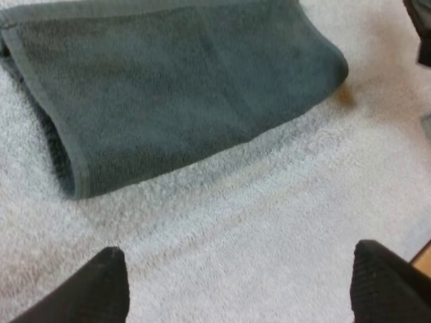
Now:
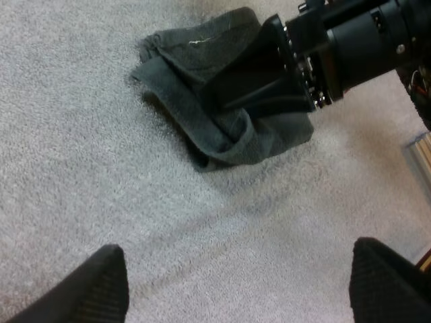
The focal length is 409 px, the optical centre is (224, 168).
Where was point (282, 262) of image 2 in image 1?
[296, 235]
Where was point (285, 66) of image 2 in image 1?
moved
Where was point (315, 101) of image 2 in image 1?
moved
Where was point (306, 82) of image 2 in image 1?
moved
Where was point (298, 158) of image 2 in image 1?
[316, 127]
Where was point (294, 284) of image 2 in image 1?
[308, 258]
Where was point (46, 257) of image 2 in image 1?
[55, 225]
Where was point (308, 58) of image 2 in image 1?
moved
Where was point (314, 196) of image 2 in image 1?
[331, 168]
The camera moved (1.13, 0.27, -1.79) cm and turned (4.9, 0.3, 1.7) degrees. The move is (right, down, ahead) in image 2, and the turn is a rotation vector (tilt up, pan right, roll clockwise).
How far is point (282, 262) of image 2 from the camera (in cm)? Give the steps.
Match in image 1: (296, 235)
Lens distortion: small
With the camera's turn undone = (296, 235) rotated by (-4.9, -0.3, -1.7) degrees = (298, 269)
Disparity in x = 298 - 282 = 16 px
Pixels from centre = 298 - 224 = 74 px
Depth = (focal length * move right - pixels from centre * move ahead) / disparity = (409 * 1.13 - 74 * (-1.79)) / 16 = (462.17 - (-132.46)) / 16 = 594.63 / 16 = 37.2 cm
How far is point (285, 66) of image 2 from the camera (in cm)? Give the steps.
Match in image 1: it moved, so can't triangulate
Depth ≈ 26.6 cm
